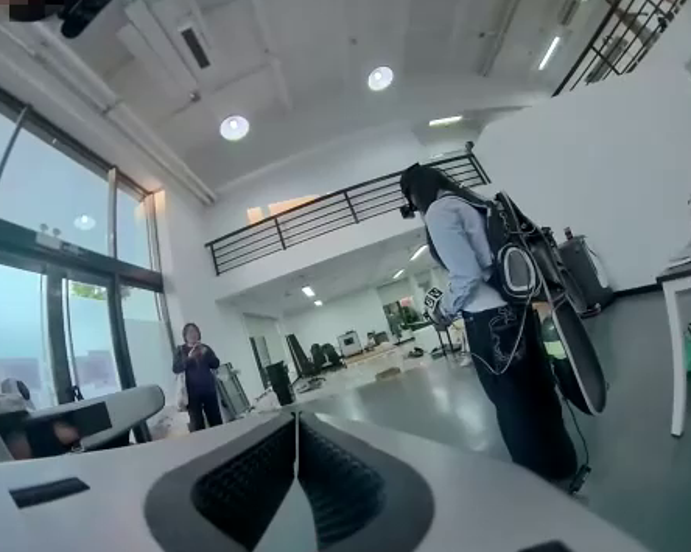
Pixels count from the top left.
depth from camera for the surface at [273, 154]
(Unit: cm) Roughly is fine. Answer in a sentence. The depth is 460 cm.
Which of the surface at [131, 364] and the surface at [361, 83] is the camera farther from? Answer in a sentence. The surface at [361, 83] is the more distant one.
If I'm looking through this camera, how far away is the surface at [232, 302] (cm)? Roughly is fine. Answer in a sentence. I'd say 480 cm.
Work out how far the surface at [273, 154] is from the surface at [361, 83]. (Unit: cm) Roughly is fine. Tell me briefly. Around 255 cm.
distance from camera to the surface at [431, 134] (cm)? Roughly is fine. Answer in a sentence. It's roughly 539 cm from the lens.
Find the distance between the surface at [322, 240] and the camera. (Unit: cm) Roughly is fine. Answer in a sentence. The surface at [322, 240] sits about 441 cm away.
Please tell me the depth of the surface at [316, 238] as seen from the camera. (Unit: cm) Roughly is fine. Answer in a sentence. It's about 441 cm away.
